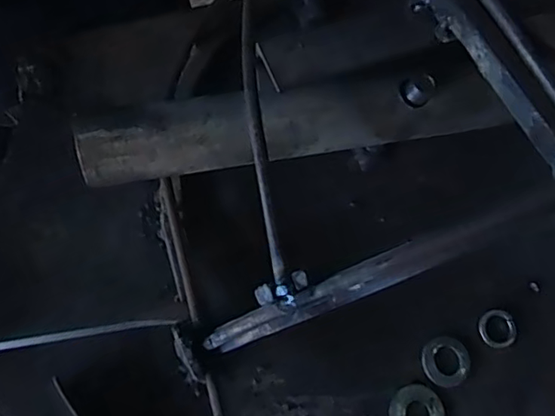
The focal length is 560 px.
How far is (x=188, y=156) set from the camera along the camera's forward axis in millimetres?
233

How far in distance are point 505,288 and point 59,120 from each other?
0.795 ft

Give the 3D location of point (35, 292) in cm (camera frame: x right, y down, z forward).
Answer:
(-10.8, 3.8, 25.2)

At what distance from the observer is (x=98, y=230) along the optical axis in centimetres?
26.9

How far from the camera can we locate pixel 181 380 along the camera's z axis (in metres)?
0.253

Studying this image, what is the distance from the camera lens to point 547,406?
28.0cm

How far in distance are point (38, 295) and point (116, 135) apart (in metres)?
0.085

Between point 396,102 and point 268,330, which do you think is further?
point 396,102

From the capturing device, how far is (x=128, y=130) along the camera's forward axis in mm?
225

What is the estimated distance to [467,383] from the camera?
27.6 cm

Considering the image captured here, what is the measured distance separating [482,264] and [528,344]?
0.152 feet

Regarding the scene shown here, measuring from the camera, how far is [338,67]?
204 mm

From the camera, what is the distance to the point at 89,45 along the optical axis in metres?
0.297

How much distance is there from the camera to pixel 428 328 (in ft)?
0.919

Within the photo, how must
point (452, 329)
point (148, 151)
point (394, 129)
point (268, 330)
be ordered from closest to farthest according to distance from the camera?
point (268, 330) → point (148, 151) → point (394, 129) → point (452, 329)

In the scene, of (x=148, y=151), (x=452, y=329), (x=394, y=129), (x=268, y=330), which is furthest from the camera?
(x=452, y=329)

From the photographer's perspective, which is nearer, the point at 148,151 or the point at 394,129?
the point at 148,151

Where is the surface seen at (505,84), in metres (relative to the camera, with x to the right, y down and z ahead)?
(0.080, -0.043, 0.197)

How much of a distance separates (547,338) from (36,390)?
24.9cm

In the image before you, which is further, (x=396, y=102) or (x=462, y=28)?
(x=396, y=102)

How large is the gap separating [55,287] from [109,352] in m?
0.039

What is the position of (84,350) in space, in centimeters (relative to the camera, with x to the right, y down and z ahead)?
(-8.6, 6.3, 25.0)

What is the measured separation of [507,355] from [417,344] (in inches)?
1.91
